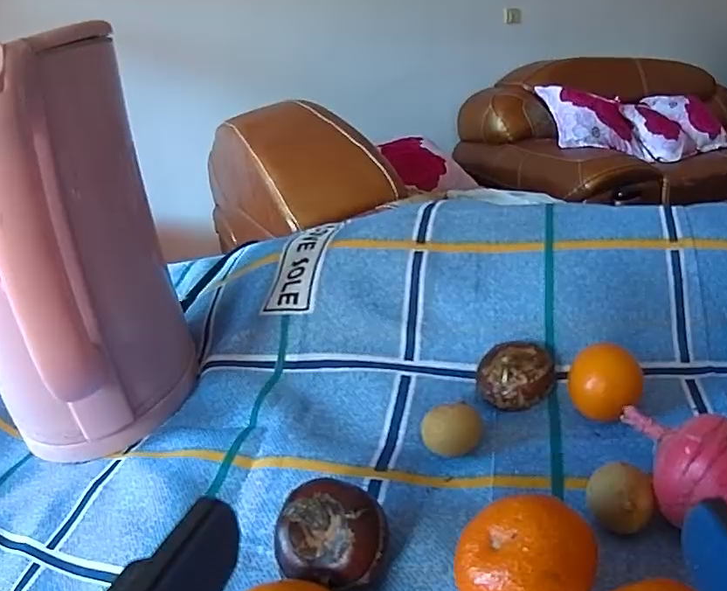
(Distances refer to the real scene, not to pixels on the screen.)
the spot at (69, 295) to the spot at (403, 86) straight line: 2.5 metres
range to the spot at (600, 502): 0.2 metres
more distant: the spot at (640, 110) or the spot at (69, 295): The spot at (640, 110)
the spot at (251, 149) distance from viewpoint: 1.2 metres
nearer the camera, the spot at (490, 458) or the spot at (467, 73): The spot at (490, 458)
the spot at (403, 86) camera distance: 2.4 metres
